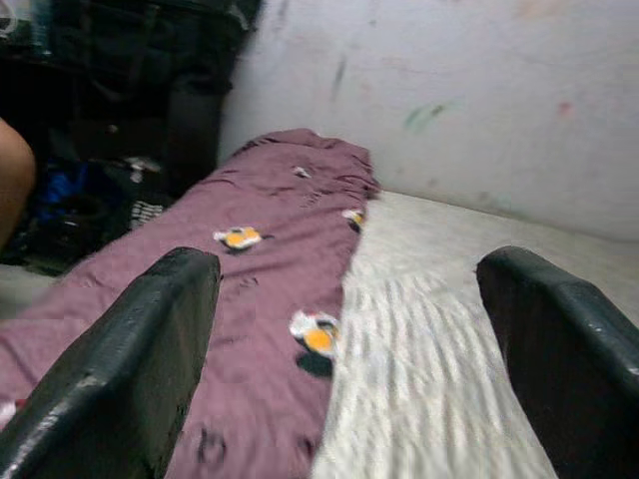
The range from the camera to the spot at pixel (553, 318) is seven centimetres.
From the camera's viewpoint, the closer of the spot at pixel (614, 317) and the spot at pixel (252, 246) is the spot at pixel (614, 317).
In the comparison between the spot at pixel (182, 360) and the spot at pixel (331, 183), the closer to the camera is the spot at pixel (182, 360).
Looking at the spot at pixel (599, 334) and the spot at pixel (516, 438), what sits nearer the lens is the spot at pixel (599, 334).
